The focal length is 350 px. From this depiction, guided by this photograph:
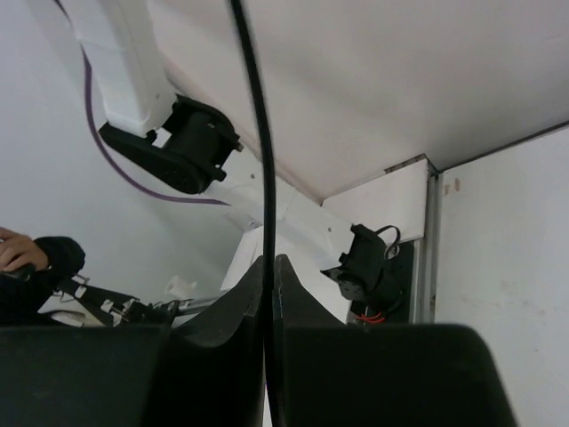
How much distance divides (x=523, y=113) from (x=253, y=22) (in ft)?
1.581

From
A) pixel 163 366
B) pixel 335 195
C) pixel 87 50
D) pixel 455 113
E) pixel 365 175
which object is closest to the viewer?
pixel 163 366

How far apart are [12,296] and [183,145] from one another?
81.5 cm

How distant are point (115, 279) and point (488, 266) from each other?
1.525 metres

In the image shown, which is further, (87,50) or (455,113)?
(455,113)

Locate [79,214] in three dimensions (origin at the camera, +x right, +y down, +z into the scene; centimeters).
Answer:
(-77.7, -0.5, 131.1)

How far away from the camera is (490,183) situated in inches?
21.43

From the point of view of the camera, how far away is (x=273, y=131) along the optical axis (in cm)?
75.9

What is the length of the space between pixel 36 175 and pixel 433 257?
125.1cm

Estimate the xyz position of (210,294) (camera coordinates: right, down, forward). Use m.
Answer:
(-0.216, 0.224, 0.999)

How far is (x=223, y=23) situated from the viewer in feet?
1.959

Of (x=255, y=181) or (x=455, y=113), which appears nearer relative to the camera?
(x=255, y=181)

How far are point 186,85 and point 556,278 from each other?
676 millimetres

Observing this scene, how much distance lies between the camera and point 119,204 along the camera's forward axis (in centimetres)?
126.3

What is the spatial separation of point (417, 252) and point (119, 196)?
3.427 ft

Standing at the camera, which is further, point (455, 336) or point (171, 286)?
point (171, 286)

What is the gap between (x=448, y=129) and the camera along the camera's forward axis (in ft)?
2.144

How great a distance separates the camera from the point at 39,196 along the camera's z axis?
123.3 centimetres

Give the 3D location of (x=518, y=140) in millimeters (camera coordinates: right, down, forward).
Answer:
(421, -138, 630)

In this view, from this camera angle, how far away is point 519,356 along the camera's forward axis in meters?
0.378

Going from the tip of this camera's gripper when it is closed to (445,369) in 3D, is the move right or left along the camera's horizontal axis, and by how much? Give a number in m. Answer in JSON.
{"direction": "right", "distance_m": 0.019}

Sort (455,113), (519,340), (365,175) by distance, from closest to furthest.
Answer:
1. (519,340)
2. (455,113)
3. (365,175)

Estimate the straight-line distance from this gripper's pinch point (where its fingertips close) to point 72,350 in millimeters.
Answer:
118

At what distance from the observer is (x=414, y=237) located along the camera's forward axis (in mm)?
590

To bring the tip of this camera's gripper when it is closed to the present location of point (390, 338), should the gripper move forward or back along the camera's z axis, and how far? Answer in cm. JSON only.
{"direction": "back", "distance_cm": 11.6}

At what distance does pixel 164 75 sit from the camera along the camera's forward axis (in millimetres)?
358

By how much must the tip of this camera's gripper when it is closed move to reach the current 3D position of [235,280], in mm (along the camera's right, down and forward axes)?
(-135, 157, 813)
